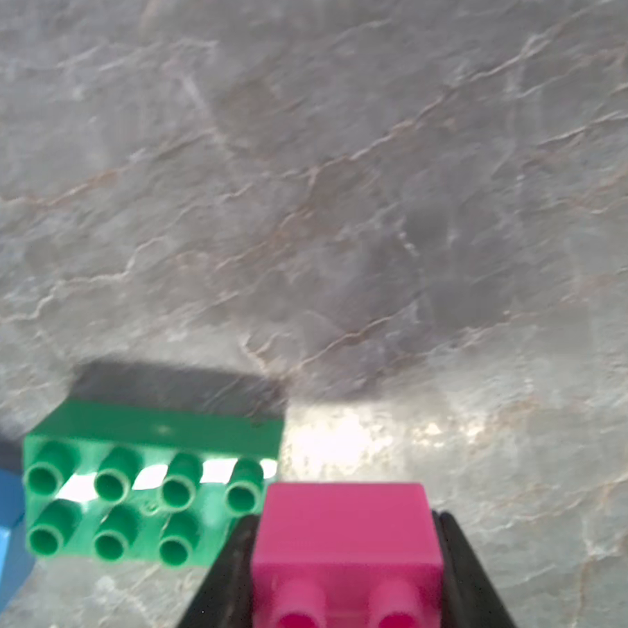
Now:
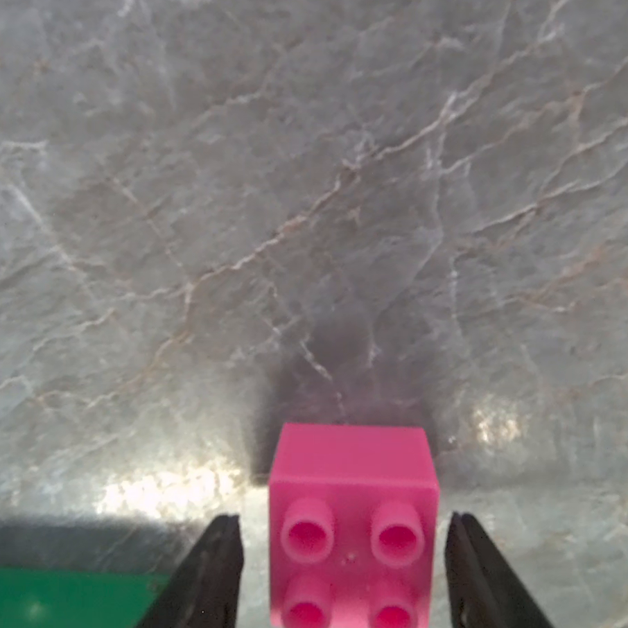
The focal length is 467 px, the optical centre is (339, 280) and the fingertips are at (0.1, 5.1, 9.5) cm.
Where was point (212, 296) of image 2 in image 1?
[331, 180]
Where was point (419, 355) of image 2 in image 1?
[488, 241]
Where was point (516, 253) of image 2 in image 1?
[568, 164]
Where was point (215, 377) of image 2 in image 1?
[325, 248]
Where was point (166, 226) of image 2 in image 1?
[302, 119]
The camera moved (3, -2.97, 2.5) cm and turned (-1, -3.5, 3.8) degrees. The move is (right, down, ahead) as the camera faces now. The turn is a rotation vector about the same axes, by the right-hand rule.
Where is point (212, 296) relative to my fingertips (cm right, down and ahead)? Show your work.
Match in image 1: (331, 180)
Lens distortion: small
With the camera's turn undone = (331, 180) rotated by (1, 3.5, -3.8) degrees = (353, 171)
Shift in x = 353 - 212 = 141 px
Pixels from centre = 353 - 339 = 14 px
Depth = (focal length * move right - pixels from centre * move ahead) / shift = (467 * 3 - 14 * 2.5) / 141 = (1401 - 35) / 141 = 1366 / 141 = 9.7 cm
Right of the camera = (x - centre x) * depth / focal length = (212 - 339) * 9.7 / 467 = -2.6 cm
Down from the camera = (y - centre y) * depth / focal length = (296 - 280) * 9.7 / 467 = 0.3 cm
Offset = (right, down, depth) - fingertips = (-2.6, 0.3, 9.7) - (0.1, 5.1, 9.5) = (-2.7, -4.8, 0.2) cm
Between the fingers? no
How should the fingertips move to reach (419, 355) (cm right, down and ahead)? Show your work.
Match in image 1: (488, 241)
Lens distortion: small
With the camera's turn undone = (488, 241) rotated by (1, 3.5, -3.8) degrees = (517, 221)
Shift in y = 221 - 355 = -134 px
Pixels from centre = 221 - 280 = -59 px
Depth = (focal length * move down - pixels from centre * move ahead) / shift = (467 * (-2.97) - (-59) * 2.5) / (-134) = (-1386.99 - (-147.5)) / (-134) = -1239.49 / (-134) = 9.2 cm
Right of the camera = (x - centre x) * depth / focal length = (419 - 339) * 9.2 / 467 = 1.6 cm
Down from the camera = (y - centre y) * depth / focal length = (355 - 280) * 9.2 / 467 = 1.5 cm
Offset = (right, down, depth) - fingertips = (1.6, 1.5, 9.2) - (0.1, 5.1, 9.5) = (1.5, -3.6, -0.3) cm
Between the fingers? no
